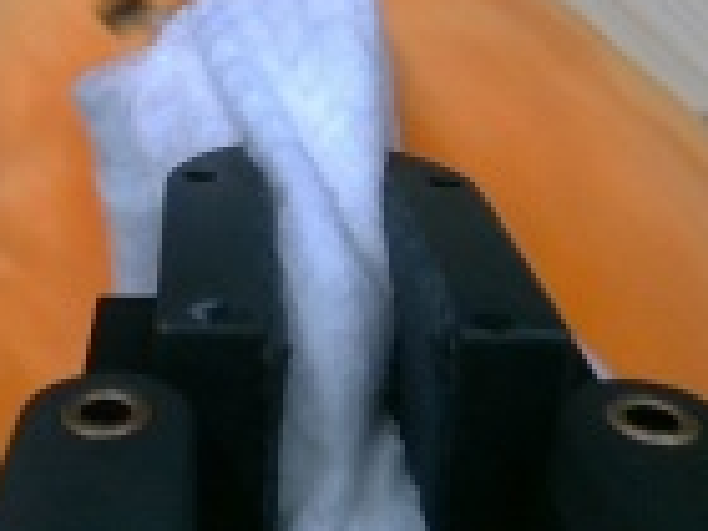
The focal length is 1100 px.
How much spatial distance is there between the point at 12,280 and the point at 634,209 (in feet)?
0.214

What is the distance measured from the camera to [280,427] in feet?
0.273

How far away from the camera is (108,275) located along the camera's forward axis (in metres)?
0.108

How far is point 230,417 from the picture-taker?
0.247 feet

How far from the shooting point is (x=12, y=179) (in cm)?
11.2

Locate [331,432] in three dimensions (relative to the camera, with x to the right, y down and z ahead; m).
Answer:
(-0.002, 0.013, 0.086)

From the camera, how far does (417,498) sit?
85 mm

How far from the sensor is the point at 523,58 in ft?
0.420

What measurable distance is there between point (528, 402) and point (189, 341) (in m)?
0.023

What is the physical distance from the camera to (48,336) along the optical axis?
10.7cm

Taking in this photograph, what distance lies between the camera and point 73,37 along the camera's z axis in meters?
0.117

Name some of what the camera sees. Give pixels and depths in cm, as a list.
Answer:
- white crumpled wipe (280,93): 10.8 cm

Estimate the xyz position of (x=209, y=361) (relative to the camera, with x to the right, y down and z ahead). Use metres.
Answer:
(-0.010, 0.006, 0.074)

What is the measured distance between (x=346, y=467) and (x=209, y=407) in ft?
0.048
